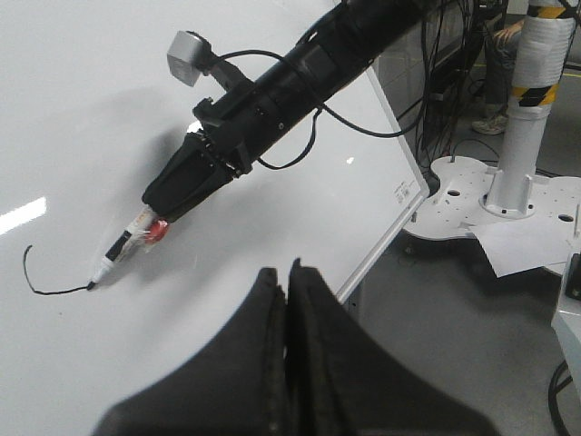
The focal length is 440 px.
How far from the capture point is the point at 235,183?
1.680ft

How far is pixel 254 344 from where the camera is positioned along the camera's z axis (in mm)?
83

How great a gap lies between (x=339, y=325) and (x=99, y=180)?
370mm

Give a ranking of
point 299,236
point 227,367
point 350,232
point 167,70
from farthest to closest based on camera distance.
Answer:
point 350,232 > point 299,236 > point 167,70 > point 227,367

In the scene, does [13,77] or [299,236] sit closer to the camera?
[13,77]

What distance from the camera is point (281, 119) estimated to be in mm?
397

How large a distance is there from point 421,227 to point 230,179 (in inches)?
60.92

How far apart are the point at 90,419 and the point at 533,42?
160.2 centimetres

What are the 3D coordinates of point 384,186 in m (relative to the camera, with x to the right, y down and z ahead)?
(0.153, -0.018, 0.729)

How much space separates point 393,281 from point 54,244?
4.960 ft

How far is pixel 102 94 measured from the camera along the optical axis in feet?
1.397

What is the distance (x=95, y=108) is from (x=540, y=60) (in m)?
1.501

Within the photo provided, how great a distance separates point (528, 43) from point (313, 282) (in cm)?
165.3

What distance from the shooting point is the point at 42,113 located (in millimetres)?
386

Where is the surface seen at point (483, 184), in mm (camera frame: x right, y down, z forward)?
(899, -61, 2095)

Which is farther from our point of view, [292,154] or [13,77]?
[292,154]

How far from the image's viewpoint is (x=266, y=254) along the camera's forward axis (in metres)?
0.525

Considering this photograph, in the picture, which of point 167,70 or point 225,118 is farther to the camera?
point 167,70

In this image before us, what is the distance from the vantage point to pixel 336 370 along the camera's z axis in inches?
2.90

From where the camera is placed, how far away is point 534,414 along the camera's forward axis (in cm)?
124.6

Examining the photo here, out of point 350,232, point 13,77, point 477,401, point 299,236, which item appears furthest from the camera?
point 477,401

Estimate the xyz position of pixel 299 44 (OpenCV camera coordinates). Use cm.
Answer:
(0.7, -13.9, 40.3)

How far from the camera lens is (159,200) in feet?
1.266
